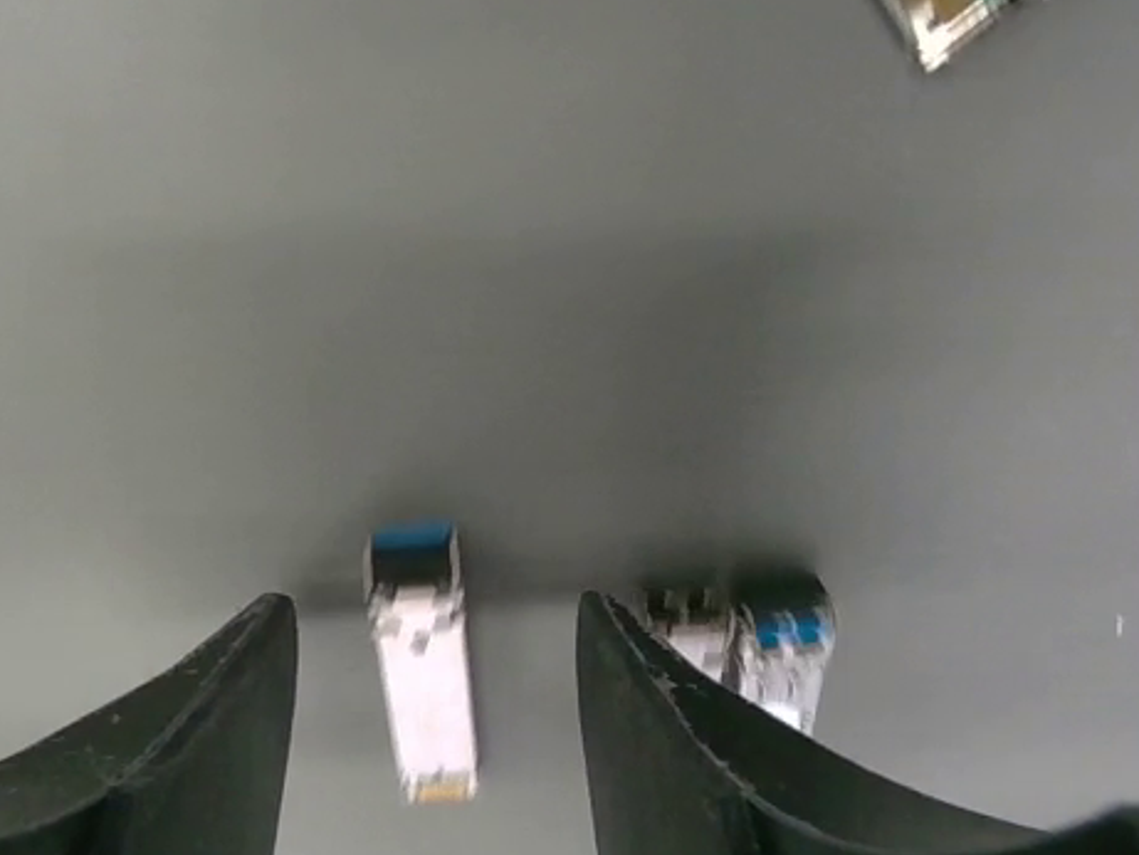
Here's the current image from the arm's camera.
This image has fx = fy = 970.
Question: What's the camera depth reading for the small silver plug @ 423,683?
Answer: 0.161 metres

Question: How much jaw opening does the small silver plug @ 423,683 require?
Answer: 0.014 metres

